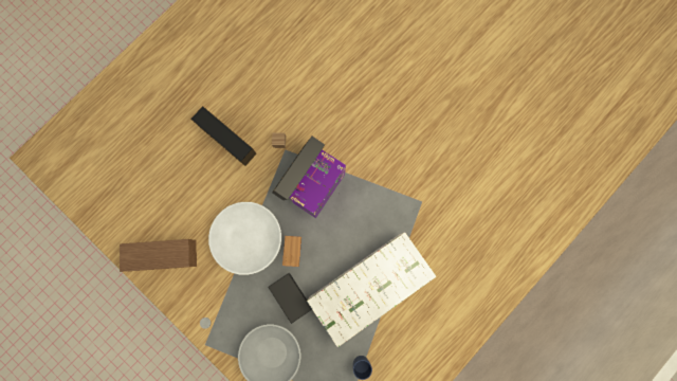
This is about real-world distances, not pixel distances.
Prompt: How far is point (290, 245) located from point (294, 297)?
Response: 10.7 cm

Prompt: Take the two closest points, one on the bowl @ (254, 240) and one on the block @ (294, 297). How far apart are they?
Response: 3.5 cm

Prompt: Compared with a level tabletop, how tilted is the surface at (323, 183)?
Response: 0°

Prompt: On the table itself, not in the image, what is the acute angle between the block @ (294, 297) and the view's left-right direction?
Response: 56°

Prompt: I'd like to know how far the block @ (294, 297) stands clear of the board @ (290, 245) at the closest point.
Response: 1.3 cm

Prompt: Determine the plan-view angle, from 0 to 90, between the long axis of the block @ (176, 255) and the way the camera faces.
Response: 83°

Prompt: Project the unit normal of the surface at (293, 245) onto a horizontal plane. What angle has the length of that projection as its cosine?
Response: 90°

